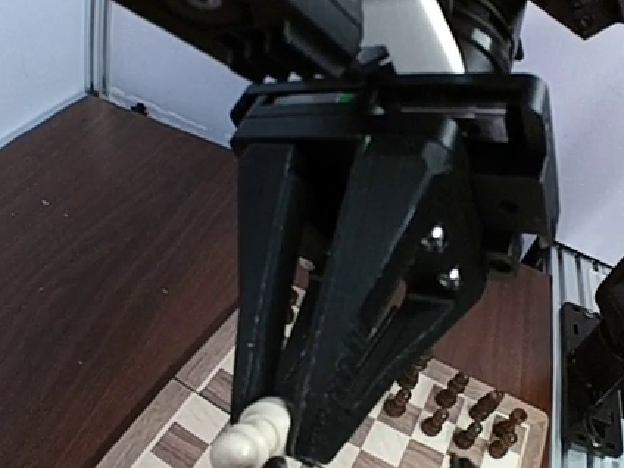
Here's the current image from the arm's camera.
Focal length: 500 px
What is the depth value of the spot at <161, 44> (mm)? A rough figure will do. about 661 mm
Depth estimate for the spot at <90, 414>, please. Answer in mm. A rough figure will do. about 343 mm
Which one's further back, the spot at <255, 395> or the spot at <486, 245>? the spot at <486, 245>
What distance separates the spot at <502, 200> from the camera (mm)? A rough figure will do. about 129 mm
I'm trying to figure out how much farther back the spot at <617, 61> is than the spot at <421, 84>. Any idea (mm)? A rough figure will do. about 345 mm
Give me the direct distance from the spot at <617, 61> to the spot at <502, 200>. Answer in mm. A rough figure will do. about 488 mm
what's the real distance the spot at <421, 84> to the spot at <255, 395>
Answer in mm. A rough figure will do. about 91 mm
